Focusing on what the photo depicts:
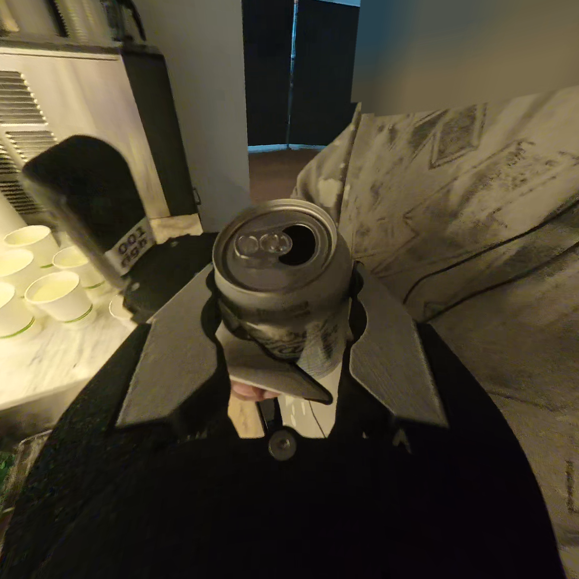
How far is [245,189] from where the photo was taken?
1.957 meters

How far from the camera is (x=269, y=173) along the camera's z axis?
348.5 centimetres

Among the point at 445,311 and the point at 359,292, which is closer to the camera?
the point at 359,292

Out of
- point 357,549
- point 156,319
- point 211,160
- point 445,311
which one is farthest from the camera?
point 211,160

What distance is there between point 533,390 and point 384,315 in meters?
0.084

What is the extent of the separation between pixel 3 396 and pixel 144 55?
81.4 centimetres

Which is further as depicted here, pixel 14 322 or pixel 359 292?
pixel 14 322

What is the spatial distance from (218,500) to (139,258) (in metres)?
0.179

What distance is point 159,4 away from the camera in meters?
1.168

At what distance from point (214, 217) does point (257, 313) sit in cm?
209.6

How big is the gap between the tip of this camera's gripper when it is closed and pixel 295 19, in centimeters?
475.0

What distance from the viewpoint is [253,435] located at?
0.428 metres

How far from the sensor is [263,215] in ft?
0.379

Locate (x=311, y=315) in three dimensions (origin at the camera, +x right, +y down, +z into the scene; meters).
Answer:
(0.009, 0.011, 0.099)

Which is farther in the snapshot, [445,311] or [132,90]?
[132,90]

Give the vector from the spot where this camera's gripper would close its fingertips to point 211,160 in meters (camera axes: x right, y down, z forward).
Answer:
(-0.552, -0.898, 1.562)

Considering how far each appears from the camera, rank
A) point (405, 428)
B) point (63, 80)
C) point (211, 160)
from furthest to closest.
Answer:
point (211, 160) → point (63, 80) → point (405, 428)

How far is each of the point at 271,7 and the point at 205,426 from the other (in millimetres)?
4774

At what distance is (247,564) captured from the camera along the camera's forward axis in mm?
38

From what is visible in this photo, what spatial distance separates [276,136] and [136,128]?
4.115 metres

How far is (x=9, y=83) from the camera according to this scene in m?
0.555

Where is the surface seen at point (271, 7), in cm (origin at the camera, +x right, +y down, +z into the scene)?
(-22.7, -362.4, 312.4)

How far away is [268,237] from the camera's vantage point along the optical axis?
0.107m

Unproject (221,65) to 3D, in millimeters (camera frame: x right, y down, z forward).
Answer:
(-394, -1293, 1402)

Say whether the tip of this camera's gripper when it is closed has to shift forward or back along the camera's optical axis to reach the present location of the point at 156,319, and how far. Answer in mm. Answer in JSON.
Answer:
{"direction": "back", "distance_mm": 61}

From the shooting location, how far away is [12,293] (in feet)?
1.559

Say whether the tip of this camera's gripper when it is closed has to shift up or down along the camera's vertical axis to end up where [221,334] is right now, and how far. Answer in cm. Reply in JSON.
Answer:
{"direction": "down", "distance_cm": 4.0}
